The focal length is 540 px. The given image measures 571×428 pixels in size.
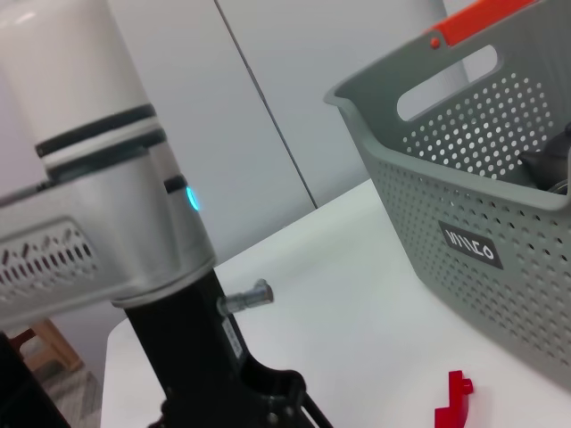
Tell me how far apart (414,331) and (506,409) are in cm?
11.1

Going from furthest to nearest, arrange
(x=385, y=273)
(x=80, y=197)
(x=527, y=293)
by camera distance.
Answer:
(x=385, y=273) → (x=527, y=293) → (x=80, y=197)

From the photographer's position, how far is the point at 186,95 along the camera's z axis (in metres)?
0.694

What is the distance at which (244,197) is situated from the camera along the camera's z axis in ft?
2.487

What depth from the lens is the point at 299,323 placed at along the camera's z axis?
0.536 m

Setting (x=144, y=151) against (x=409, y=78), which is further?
(x=409, y=78)

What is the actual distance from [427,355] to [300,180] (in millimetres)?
397

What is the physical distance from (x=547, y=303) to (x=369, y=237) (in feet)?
1.079

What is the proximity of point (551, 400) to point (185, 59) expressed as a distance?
54.7 cm

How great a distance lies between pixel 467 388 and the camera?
36.6cm

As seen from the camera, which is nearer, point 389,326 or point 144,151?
point 144,151

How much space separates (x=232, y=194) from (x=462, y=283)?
0.430m

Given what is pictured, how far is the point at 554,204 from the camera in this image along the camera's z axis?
0.233 meters

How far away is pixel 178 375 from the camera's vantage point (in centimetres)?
26.4

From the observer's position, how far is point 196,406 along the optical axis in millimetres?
267

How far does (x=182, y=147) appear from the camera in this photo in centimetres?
71.4

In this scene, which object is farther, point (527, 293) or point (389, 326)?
point (389, 326)

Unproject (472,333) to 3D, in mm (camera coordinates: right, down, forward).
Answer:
(139, 89, 418)

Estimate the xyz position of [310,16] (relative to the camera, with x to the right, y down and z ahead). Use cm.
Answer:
(2.5, -25.9, 70.1)

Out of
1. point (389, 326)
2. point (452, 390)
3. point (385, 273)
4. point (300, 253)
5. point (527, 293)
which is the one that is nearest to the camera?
point (527, 293)

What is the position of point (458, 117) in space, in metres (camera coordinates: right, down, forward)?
(0.155, -0.093, 0.505)

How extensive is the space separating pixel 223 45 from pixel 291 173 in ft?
0.637

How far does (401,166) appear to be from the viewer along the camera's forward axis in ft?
1.133
